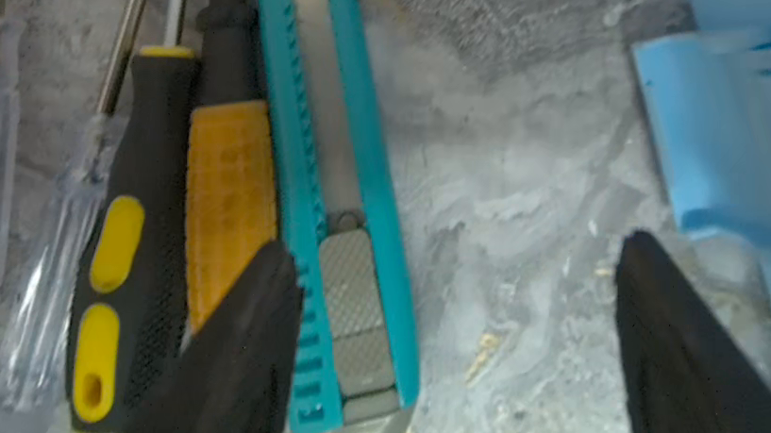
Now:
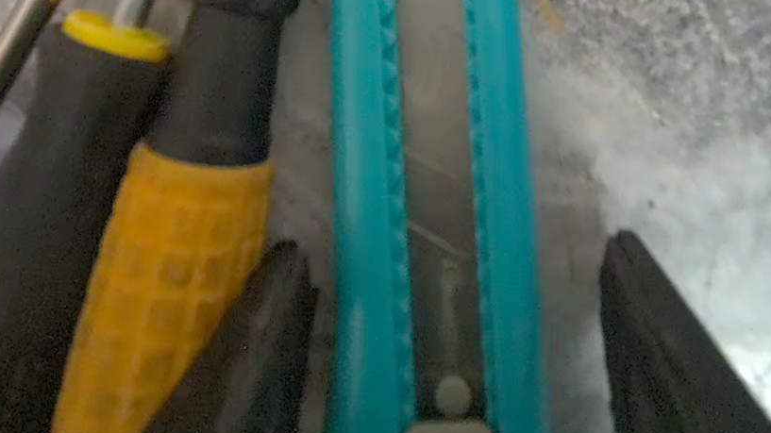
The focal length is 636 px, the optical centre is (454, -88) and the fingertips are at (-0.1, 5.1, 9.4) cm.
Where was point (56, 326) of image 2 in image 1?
[174, 195]
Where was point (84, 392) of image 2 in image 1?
[197, 221]
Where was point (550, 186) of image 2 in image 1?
[409, 113]
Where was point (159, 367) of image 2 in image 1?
[232, 202]
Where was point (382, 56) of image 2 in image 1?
[289, 47]
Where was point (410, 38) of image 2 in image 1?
[303, 37]
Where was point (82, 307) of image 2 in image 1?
[186, 183]
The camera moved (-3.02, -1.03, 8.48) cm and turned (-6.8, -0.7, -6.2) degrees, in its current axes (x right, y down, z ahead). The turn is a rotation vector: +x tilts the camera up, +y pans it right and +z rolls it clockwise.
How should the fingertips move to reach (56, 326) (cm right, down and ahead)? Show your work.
Same point in image 1: (174, 195)
Lens distortion: small
Corrected for the turn = (174, 195) rotated by (6.8, 0.7, 6.2) degrees = (171, 78)
Shift in y = 78 - 326 = -248 px
Pixels from centre = 78 - (-88) = 166 px
Depth = (focal length * move down - pixels from centre * move ahead) / shift = (636 * (-1.03) - 166 * 8.48) / (-248) = (-655.08 - 1407.68) / (-248) = -2062.76 / (-248) = 8.3 cm
Right of the camera ~ -5.2 cm
Down from the camera ~ 5.1 cm
Offset = (right, down, depth) - fingertips = (-5.2, 5.1, 8.3) - (-0.1, 5.1, 9.4) = (-5.1, 0.0, -1.1) cm
Between the fingers? no
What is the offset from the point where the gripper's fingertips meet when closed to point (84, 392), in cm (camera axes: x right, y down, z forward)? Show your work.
Same point in image 1: (197, 221)
Lens distortion: small
Corrected for the turn = (197, 221) rotated by (6.8, 0.7, 6.2) degrees = (191, 104)
Shift in y = 104 - 392 = -288 px
Pixels from centre = 104 - (-88) = 192 px
Depth = (focal length * move down - pixels from centre * move ahead) / shift = (636 * (-1.03) - 192 * 8.48) / (-288) = (-655.08 - 1628.16) / (-288) = -2283.24 / (-288) = 7.9 cm
Right of the camera ~ -4.6 cm
Down from the camera ~ 5.6 cm
Offset = (right, down, depth) - fingertips = (-4.6, 5.6, 7.9) - (-0.1, 5.1, 9.4) = (-4.5, 0.5, -1.5) cm
Between the fingers? maybe
